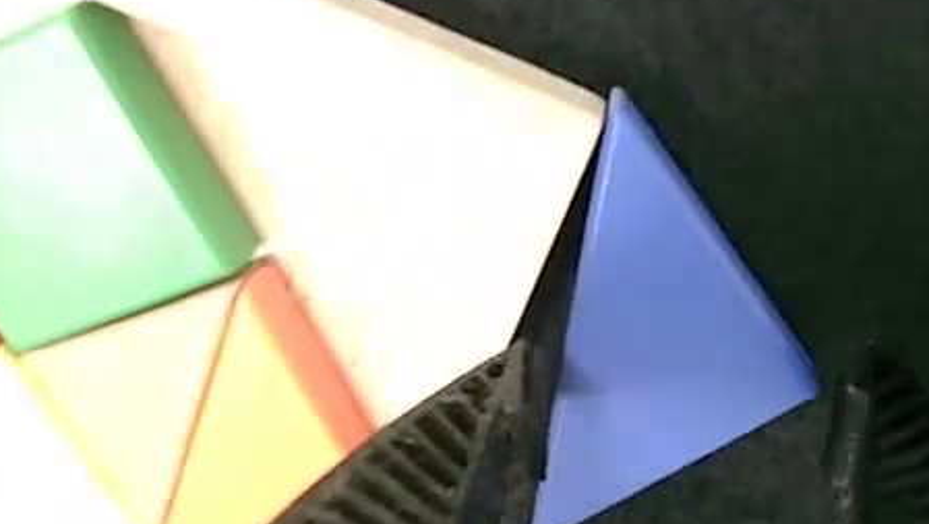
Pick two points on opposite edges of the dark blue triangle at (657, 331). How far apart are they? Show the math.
Physical size ≈ 3.4 cm
Opposite edges: (570, 315), (808, 359)
Apparent size = √((808 − 570)² + (359 − 315)²) = 242 px
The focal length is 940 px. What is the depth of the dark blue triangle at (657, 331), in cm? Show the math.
Distance from the camera = focal length × physical size ÷ apparent size = 940 × 3.4 ÷ 242 = 13.2 cm
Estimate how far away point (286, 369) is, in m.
0.129
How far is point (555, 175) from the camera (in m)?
0.121
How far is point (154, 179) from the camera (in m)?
0.117
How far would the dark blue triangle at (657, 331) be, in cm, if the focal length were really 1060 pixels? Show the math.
Distance from the camera = focal length × physical size ÷ apparent size = 1060 × 3.4 ÷ 242 = 14.9 cm
